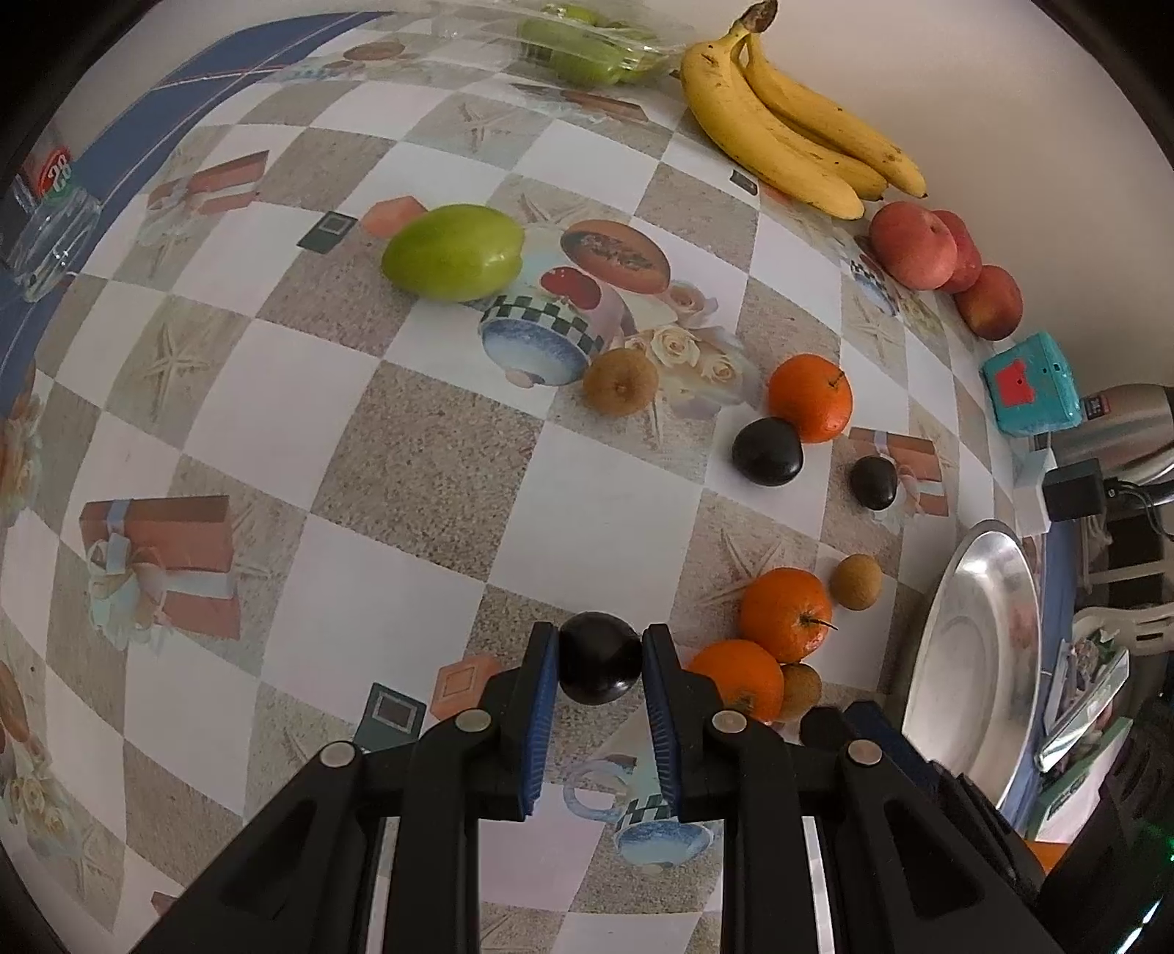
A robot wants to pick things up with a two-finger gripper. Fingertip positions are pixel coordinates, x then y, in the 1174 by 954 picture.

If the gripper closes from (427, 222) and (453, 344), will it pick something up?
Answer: Yes

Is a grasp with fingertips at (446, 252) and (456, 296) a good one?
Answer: No

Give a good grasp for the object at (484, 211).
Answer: [[369, 264], [534, 280]]

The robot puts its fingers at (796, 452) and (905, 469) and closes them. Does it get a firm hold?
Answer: No

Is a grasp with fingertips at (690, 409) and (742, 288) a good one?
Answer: No

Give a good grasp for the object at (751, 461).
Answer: [[774, 344], [792, 520]]

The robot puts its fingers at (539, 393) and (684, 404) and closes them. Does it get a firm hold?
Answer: Yes

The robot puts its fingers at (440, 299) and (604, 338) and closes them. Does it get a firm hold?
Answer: No

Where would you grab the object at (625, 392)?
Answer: [[612, 343], [618, 447]]

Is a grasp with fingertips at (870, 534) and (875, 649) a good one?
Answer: No

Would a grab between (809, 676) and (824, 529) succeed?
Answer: No

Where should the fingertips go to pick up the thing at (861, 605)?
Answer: [[841, 522], [848, 644]]

